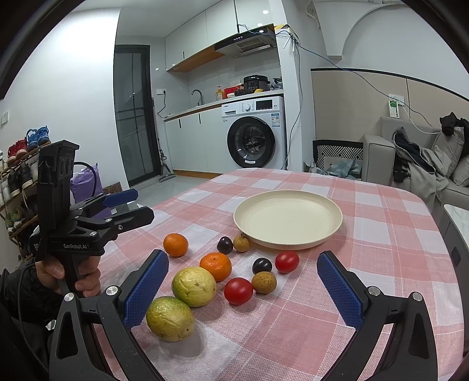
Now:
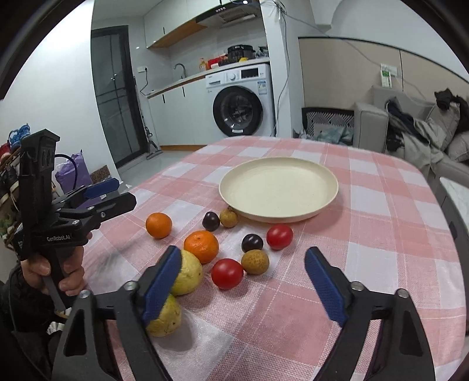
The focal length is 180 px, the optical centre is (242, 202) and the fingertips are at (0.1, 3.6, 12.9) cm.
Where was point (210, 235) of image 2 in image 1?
[225, 256]
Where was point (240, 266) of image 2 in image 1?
[251, 285]
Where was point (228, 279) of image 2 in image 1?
[239, 296]
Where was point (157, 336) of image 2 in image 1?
[170, 340]
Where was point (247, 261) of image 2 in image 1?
[257, 281]
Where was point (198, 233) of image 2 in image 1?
[213, 254]
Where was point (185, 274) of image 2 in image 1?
[201, 288]
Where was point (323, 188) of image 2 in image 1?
[329, 219]
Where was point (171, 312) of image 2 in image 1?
[187, 319]
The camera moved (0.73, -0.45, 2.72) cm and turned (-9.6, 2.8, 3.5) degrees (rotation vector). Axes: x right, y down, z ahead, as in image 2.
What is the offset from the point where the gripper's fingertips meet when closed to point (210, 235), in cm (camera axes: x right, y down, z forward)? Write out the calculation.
Match in image 1: (225, 256)
Lens distortion: small
Corrected for the turn = (225, 256) rotated by (9.6, -2.8, -3.5) degrees = (219, 226)
Parallax in x = 219 − 210 = 9 px, too small to triangulate
Estimated depth ≈ 20.3 cm
Right of the camera = (x − centre x) × depth / focal length = (210 − 242) × 20.3 / 180 = -3.6 cm
Down from the camera = (y − centre y) × depth / focal length = (235 − 202) × 20.3 / 180 = 3.7 cm
Offset = (right, down, depth) − fingertips = (-3.6, 3.7, 20.3) − (0.1, 3.6, 12.9) = (-3.7, 0.1, 7.4) cm
Between the fingers? no
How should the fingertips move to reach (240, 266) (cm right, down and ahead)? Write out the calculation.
Match in image 1: (251, 285)
Lens distortion: too large to triangulate
Estimated depth ≈ 17.2 cm
Right of the camera ≈ -0.1 cm
Down from the camera ≈ 6.4 cm
Offset = (right, down, depth) − fingertips = (-0.1, 6.4, 17.2) − (0.1, 3.6, 12.9) = (-0.2, 2.8, 4.3) cm
Between the fingers? no
